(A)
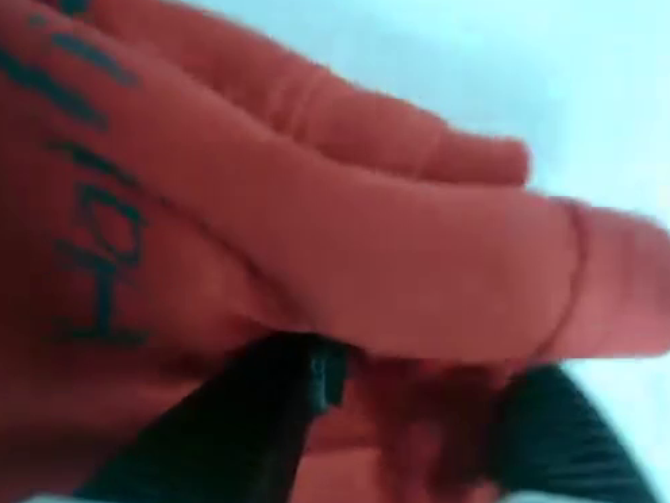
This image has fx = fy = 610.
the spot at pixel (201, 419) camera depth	0.100 m
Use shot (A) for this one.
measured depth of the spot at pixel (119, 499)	0.083 m
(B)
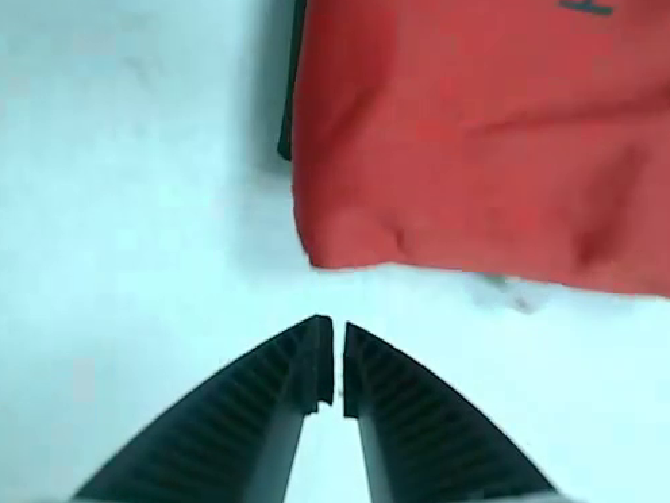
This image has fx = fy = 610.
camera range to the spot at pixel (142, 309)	0.222 m
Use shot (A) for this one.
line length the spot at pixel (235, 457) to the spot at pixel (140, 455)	0.014 m
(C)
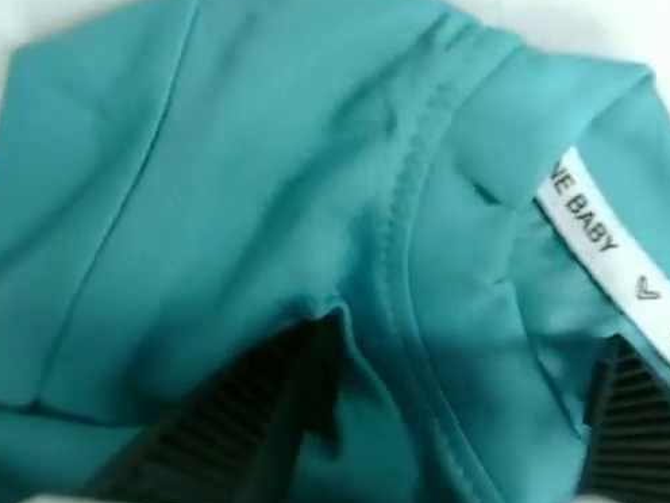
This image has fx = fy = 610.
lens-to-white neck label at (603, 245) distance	0.108 m
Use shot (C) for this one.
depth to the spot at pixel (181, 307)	0.111 m
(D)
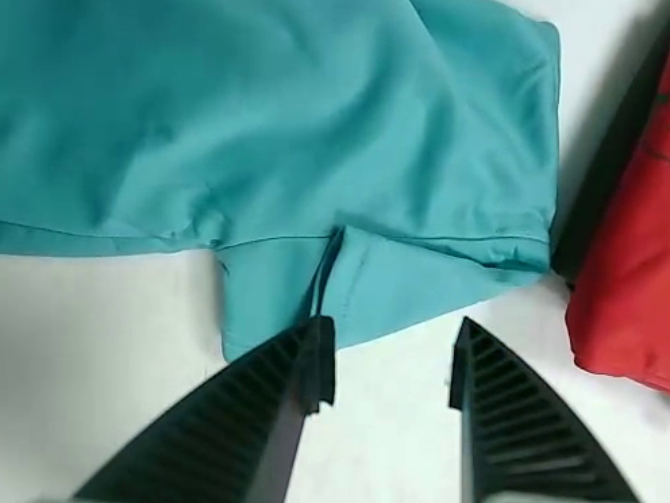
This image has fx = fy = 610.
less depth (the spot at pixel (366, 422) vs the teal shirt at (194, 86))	The teal shirt at (194, 86)
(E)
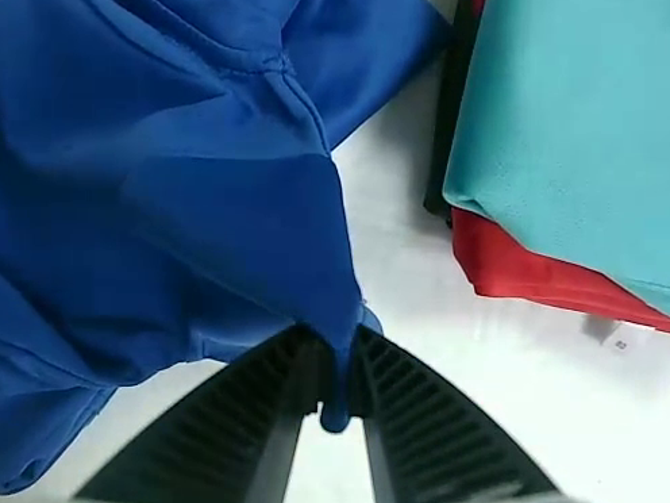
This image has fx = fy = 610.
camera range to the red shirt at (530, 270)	0.215 m
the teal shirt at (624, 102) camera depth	0.197 m
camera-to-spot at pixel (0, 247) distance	0.211 m
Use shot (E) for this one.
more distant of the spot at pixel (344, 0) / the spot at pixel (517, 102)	The spot at pixel (344, 0)
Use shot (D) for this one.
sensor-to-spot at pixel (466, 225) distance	0.239 m
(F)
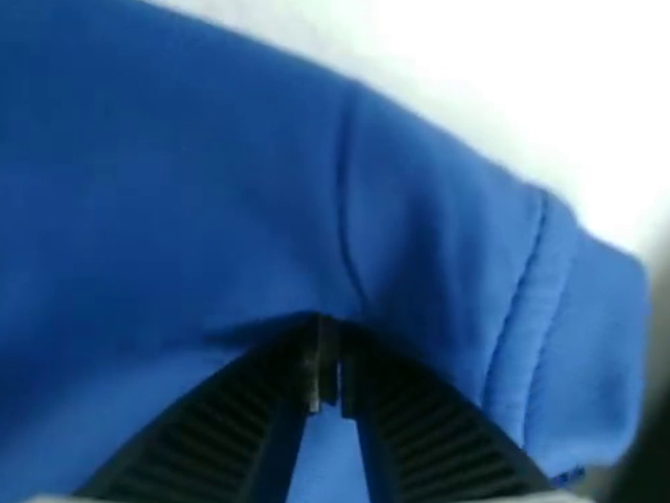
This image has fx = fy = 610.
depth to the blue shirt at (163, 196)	0.118 m
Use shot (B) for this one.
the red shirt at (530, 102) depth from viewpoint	0.168 m
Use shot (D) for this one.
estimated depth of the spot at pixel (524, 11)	0.238 m
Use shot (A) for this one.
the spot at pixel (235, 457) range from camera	0.092 m
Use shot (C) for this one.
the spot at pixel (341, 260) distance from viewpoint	0.107 m
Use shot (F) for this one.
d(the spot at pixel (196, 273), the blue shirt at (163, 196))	0.016 m
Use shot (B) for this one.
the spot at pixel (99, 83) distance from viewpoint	0.201 m
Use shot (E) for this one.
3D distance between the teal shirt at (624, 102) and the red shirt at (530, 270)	0.064 m
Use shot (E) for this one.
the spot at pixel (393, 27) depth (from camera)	0.227 m
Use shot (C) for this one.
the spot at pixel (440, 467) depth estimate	0.113 m
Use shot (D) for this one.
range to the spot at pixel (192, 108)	0.228 m
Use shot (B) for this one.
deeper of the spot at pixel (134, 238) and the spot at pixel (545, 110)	The spot at pixel (134, 238)
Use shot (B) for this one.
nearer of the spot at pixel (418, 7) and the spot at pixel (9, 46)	The spot at pixel (418, 7)
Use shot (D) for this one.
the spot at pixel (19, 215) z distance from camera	0.250 m
